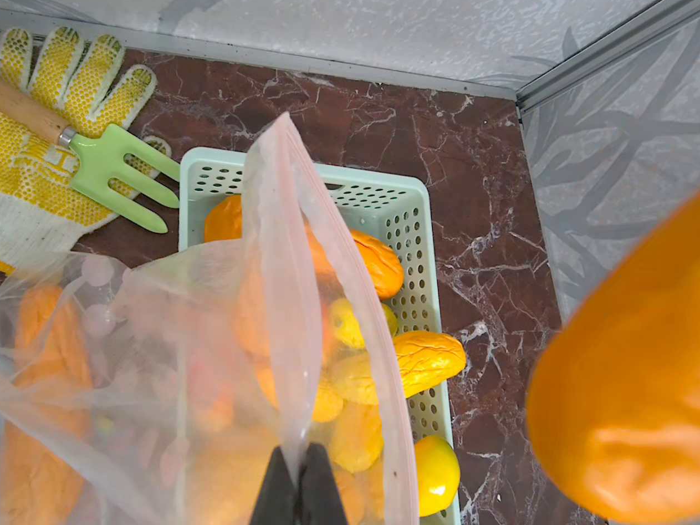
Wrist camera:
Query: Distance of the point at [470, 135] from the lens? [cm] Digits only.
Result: 59.4
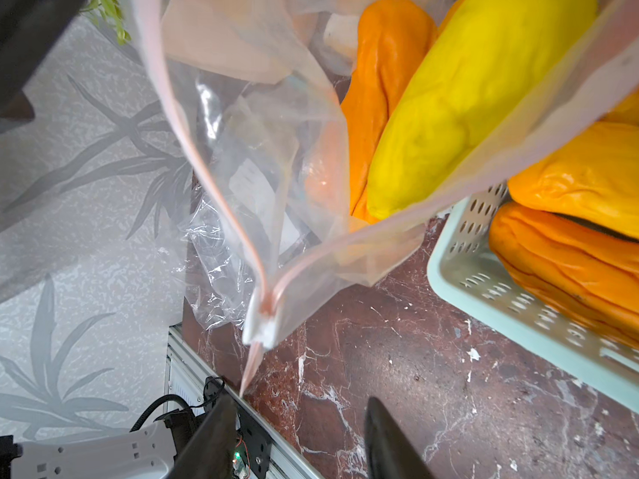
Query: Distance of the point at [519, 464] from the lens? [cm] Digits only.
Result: 24.4
